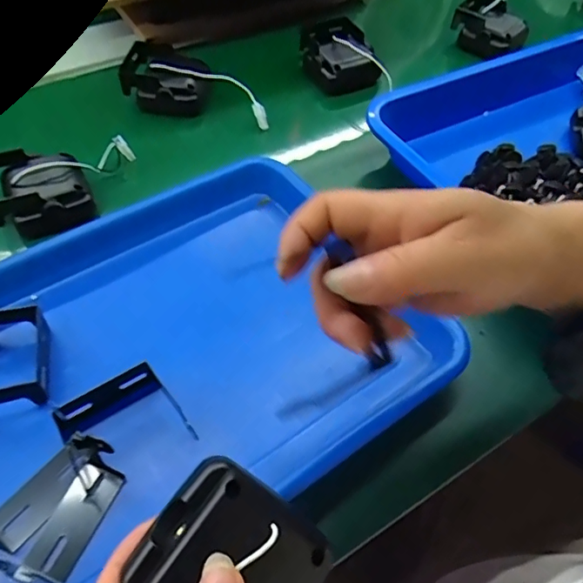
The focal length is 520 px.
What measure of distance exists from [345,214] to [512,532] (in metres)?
0.368

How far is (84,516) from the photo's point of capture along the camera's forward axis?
28.3 centimetres

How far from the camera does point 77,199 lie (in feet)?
1.399

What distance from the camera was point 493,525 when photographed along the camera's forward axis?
45.2 centimetres

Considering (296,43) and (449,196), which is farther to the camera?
(296,43)

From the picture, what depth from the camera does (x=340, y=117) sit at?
600 millimetres

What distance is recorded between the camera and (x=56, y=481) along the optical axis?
0.291m

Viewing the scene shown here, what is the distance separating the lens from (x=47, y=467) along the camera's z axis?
29.7 cm

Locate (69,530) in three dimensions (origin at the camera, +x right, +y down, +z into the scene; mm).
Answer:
(-120, 129, 277)

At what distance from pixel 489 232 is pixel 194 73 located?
406 mm

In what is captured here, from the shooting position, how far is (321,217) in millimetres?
229

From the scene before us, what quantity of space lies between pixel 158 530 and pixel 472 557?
359mm

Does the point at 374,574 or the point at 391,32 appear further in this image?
the point at 391,32

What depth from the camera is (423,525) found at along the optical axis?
0.466m

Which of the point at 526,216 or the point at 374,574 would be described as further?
the point at 374,574

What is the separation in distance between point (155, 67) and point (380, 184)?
25.7 centimetres

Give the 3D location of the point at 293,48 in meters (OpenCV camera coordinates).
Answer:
(0.002, -0.277, 0.587)

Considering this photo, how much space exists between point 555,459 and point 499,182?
9.21 inches

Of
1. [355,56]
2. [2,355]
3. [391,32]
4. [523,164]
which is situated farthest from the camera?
[391,32]

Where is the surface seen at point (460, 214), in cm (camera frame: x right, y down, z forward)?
(7.0, -3.2, 21.3)

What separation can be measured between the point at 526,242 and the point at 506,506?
1.049ft

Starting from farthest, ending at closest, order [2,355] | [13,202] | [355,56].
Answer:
1. [355,56]
2. [13,202]
3. [2,355]

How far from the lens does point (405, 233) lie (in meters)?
0.221
